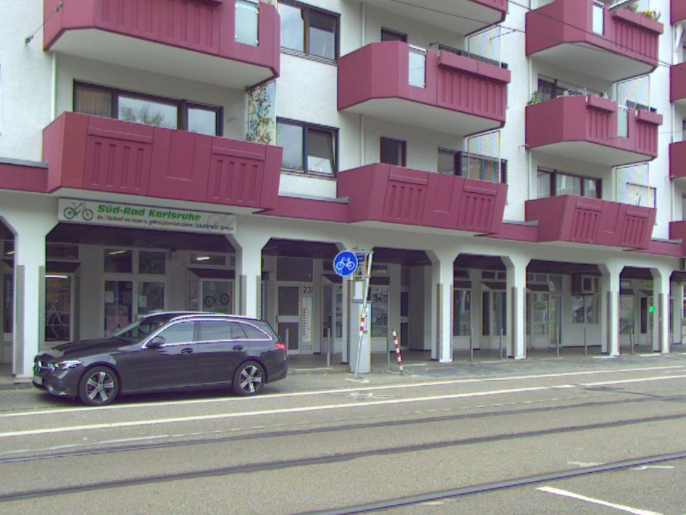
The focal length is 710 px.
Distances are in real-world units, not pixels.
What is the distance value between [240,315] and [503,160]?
11.9 m

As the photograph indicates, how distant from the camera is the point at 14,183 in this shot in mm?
12626

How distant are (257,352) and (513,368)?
7.89 meters

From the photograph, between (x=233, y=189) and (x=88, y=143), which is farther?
(x=233, y=189)

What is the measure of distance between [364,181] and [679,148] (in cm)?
1585

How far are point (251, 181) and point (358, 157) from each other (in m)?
4.30

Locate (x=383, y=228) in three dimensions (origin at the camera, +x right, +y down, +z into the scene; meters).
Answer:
(1.01, -0.70, 19.01)

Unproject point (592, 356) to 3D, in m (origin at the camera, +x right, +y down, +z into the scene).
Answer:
(7.46, 2.91, 22.49)

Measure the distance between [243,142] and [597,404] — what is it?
8.12 meters

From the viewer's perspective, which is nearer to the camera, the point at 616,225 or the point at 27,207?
the point at 27,207

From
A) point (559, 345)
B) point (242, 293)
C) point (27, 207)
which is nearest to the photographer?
point (27, 207)

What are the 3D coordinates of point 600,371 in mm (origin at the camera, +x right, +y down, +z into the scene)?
(5977, 2599, 17458)

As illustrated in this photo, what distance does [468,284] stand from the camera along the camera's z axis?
2710 centimetres

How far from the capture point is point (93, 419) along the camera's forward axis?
29.2 ft

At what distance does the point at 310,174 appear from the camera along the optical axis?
57.6 ft

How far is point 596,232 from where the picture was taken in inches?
902

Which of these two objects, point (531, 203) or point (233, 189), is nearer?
point (233, 189)

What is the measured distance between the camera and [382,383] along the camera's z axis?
1422 cm

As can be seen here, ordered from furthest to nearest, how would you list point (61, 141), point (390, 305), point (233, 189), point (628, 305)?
point (628, 305), point (390, 305), point (233, 189), point (61, 141)

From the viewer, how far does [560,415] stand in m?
10.0

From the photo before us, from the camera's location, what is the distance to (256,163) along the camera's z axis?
590 inches

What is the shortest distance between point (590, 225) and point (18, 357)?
16.9 m

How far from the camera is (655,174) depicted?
2770 cm
